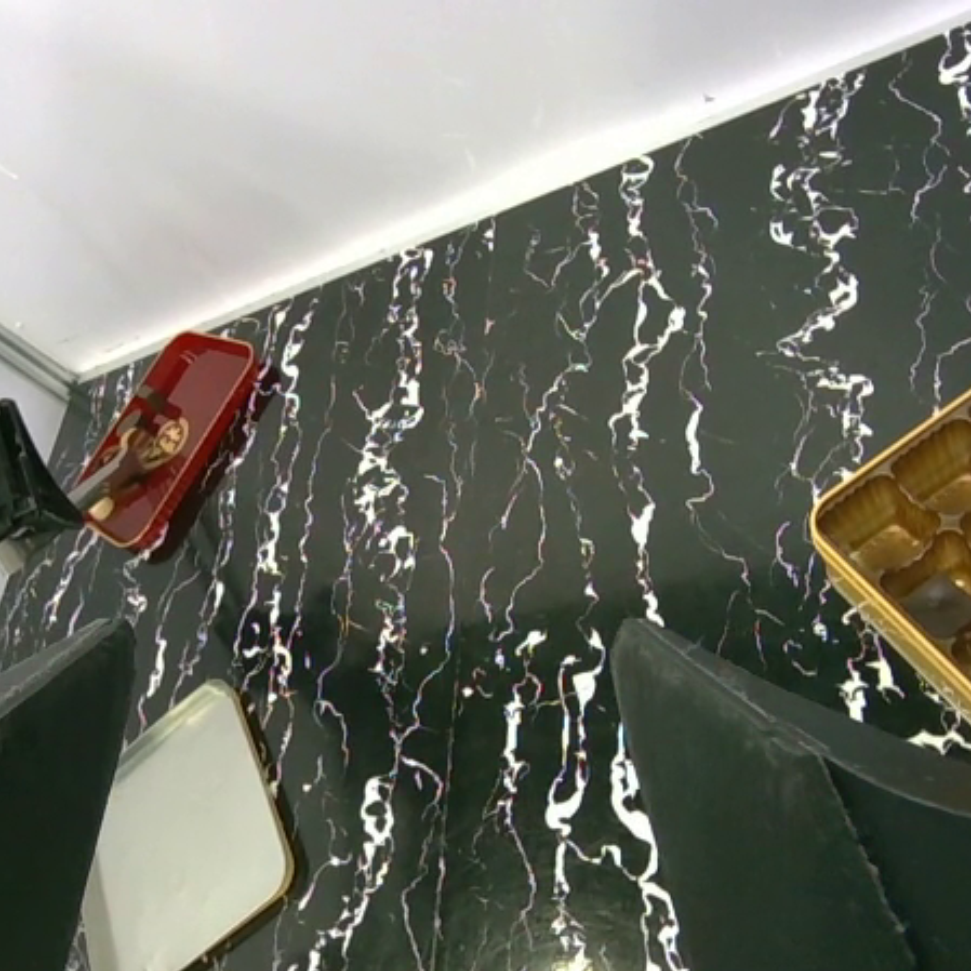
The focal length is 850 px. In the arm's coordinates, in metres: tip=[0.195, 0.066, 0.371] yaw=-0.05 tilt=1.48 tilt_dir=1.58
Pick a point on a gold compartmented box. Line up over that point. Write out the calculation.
Gold compartmented box: pixel (941, 539)
Where the gripper would land: (795, 921)
Gap right in the picture ≈ 0.116 m
Gap up in the picture ≈ 0.154 m
Picture right, in the arm's axes = (cos(yaw), sin(yaw)) = (cos(-0.05), sin(-0.05)) = (0.999, -0.050)
Picture up, in the arm's axes = (-sin(yaw), cos(yaw)) = (0.050, 0.999)
Move = gap right × picture right + gap up × picture up = 0.116 × (0.999, -0.050) + 0.154 × (0.050, 0.999) = (0.124, 0.148) m
Target = tip + move = (0.195, 0.066) + (0.124, 0.148) = (0.319, 0.214) m
Length of the move = √(0.124² + 0.148²) = 0.193 m
Lined up before the move (within 0.02 m)? 0.193 ≥ 0.02, so no
